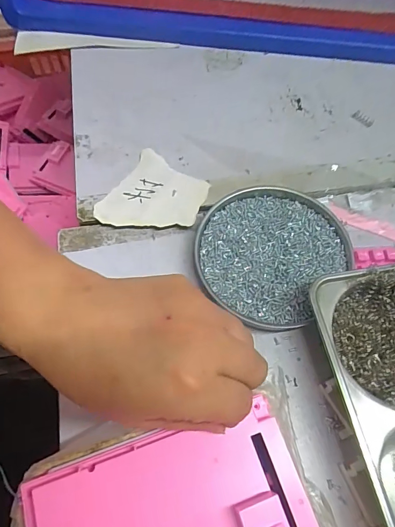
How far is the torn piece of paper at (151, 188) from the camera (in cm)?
37.1
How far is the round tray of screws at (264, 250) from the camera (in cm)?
34.0
